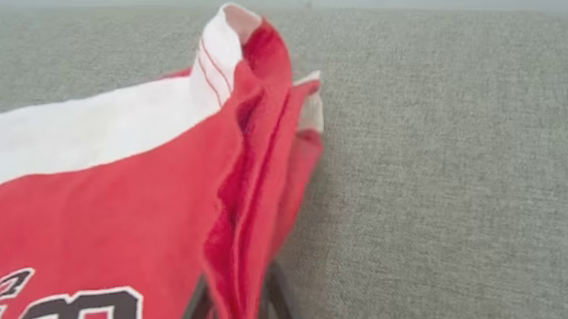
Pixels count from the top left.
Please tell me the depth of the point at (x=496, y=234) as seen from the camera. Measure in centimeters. 14.7
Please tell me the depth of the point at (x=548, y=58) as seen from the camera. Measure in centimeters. 20.6
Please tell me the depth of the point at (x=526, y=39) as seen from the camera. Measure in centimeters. 21.9
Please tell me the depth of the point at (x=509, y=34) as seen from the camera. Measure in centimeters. 22.4
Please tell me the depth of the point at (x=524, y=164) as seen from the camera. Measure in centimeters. 16.6
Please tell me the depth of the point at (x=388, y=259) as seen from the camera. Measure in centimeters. 14.7
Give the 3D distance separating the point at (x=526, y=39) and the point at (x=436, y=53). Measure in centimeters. 3.6
